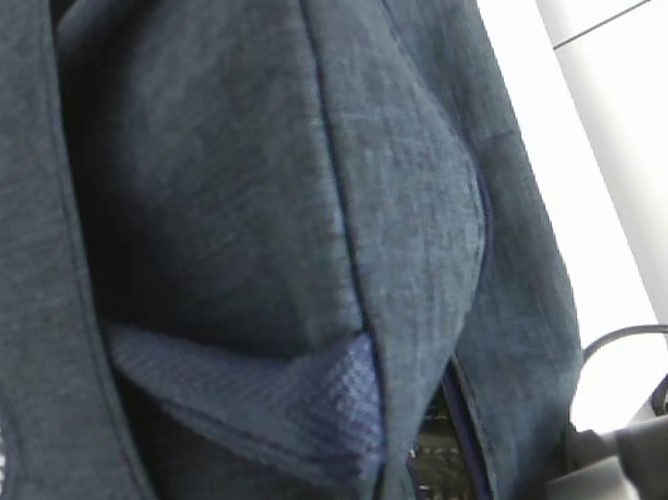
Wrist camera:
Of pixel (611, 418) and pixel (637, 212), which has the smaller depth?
pixel (611, 418)
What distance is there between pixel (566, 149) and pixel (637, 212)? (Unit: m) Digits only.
0.108
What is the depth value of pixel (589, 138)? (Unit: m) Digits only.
0.711
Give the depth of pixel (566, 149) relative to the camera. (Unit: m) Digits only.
0.668
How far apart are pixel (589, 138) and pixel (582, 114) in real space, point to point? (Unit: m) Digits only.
0.028
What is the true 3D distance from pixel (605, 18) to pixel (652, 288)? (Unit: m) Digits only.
0.297
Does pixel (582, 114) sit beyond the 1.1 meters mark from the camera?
nope
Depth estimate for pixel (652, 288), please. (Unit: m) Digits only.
0.684
